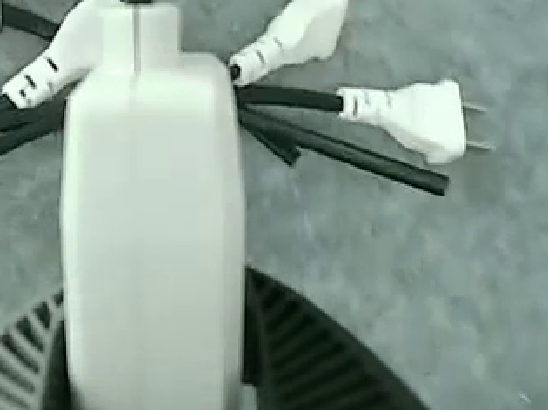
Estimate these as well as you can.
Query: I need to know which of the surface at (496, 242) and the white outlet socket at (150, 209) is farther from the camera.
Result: surface at (496, 242)
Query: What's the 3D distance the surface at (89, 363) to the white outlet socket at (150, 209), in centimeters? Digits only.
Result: 2.2
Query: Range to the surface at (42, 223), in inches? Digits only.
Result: 7.3
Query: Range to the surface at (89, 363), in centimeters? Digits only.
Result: 10.3
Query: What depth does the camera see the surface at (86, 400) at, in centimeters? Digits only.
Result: 10.4
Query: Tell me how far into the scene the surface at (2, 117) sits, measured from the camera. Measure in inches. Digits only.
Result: 7.0
